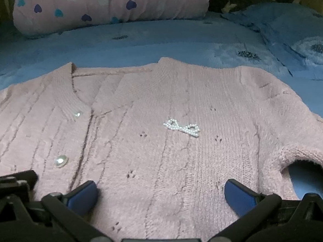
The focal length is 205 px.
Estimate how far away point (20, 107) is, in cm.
25.4
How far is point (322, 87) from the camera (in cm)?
26.7
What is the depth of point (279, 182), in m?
0.125
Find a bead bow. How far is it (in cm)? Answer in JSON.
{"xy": [186, 129], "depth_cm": 19.6}
